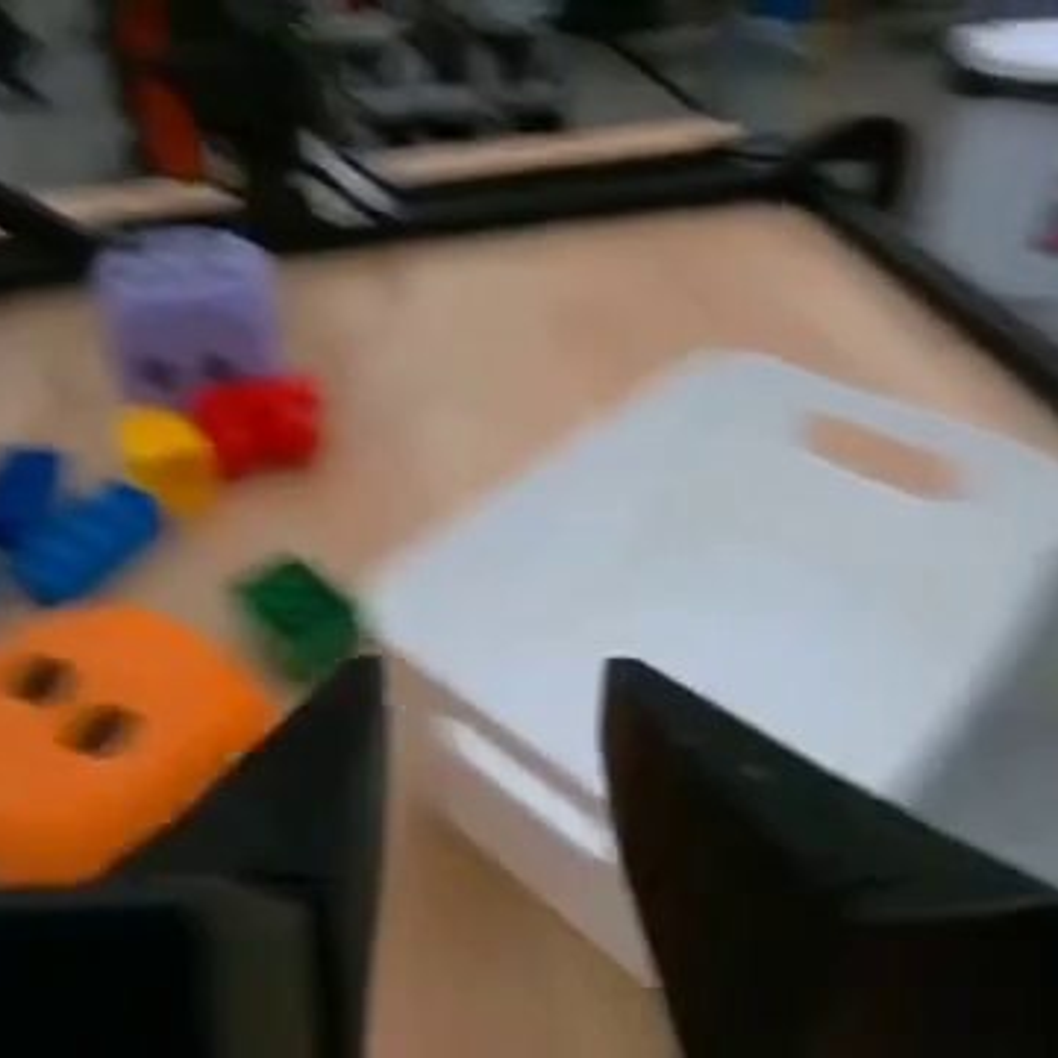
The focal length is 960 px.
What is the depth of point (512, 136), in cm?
218.4
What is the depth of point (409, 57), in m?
2.057
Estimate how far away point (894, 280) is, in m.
0.563
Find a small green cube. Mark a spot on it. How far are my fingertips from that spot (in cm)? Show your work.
Where the fingertips would meet: pixel (505, 697), depth ≈ 10.9 cm
Small green cube: pixel (304, 615), depth ≈ 35.3 cm
Ahead = object depth − fingertip depth = 35.3 − 10.9 = 24.4 cm
Right of the fingertips ≈ -5.1 cm
Down from the fingertips ≈ 1.1 cm
Distance = √(ahead² + right² + down²) = √(24.4² + (-5.1)² + 1.1²) = 25.0 cm
